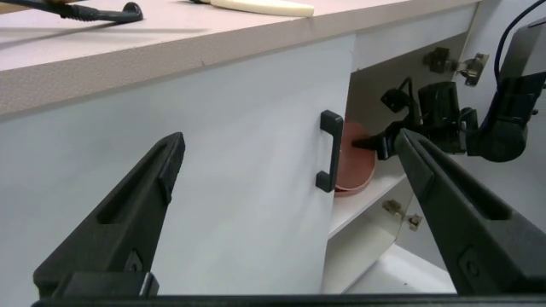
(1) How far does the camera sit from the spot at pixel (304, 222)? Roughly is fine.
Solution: Approximately 37 cm.
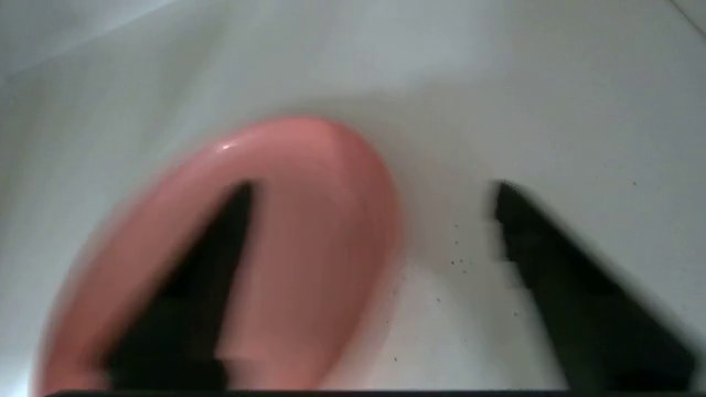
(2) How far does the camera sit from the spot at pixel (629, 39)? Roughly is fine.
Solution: Approximately 15 cm.
